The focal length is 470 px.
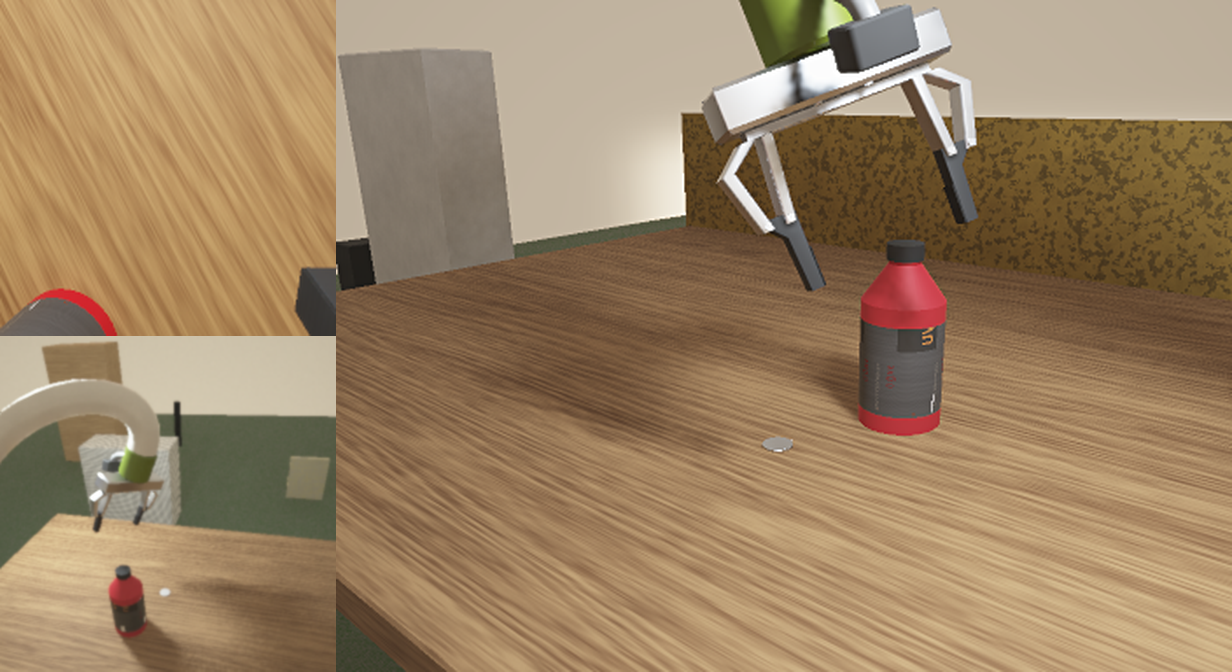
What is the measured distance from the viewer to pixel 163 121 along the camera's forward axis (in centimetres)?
28.0

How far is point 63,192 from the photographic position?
11.67 inches

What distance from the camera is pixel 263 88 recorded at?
0.269 metres

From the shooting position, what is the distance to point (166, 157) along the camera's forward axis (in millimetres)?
283

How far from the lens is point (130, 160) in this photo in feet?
0.940

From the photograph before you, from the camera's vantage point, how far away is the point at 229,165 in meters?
0.277

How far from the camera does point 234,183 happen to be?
0.913 feet
